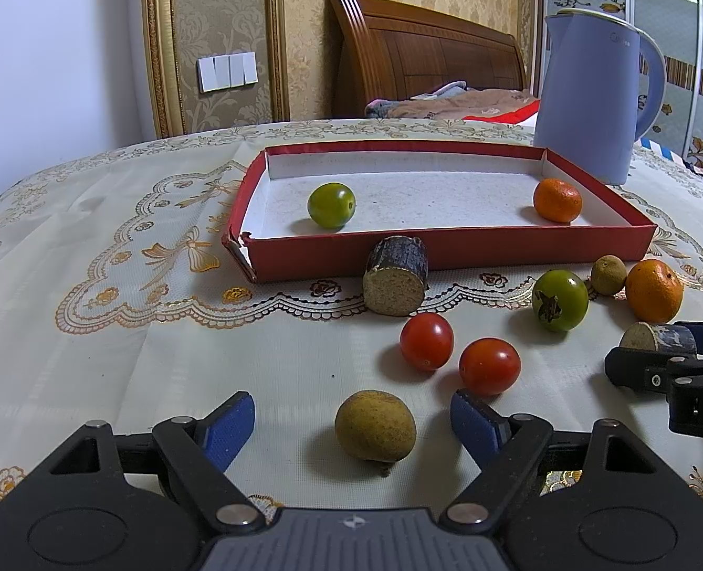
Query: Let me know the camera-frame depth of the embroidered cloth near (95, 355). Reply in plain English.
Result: The distance between the lens and the embroidered cloth near (95, 355) is 19 cm.
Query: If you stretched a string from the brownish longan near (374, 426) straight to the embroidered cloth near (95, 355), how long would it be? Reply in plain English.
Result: The distance of the brownish longan near (374, 426) from the embroidered cloth near (95, 355) is about 16 cm.
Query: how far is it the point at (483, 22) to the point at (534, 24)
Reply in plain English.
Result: The actual distance between the point at (483, 22) and the point at (534, 24) is close to 95 cm.
